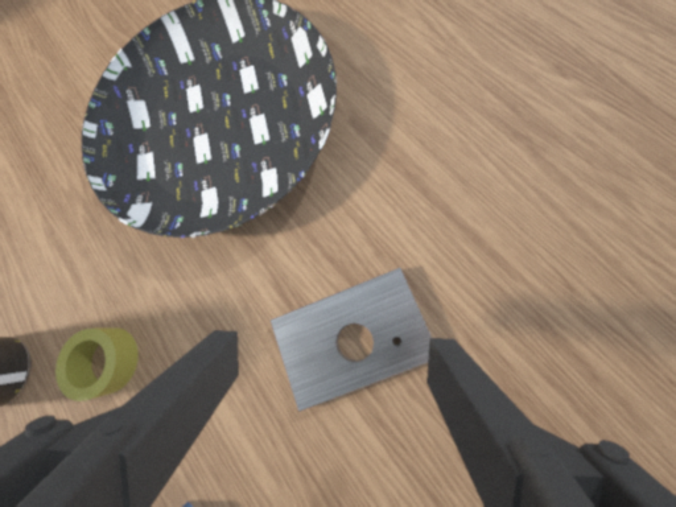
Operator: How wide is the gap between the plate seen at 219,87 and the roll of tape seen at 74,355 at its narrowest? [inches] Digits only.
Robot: 3.0
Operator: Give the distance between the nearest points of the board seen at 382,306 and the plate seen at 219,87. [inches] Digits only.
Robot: 2.7
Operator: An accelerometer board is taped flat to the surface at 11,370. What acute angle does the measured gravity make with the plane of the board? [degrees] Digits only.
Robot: 0
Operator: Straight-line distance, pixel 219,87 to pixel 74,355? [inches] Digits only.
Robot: 9.4
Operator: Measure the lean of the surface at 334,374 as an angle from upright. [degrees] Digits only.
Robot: 90
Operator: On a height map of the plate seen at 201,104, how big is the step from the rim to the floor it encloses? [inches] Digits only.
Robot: 1.0
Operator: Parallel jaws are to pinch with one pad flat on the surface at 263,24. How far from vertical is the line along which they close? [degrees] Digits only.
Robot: 34
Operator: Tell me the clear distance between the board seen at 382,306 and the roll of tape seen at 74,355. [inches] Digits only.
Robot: 4.3
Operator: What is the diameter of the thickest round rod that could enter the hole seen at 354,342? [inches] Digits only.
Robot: 1.0
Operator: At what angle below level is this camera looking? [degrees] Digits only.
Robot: 75
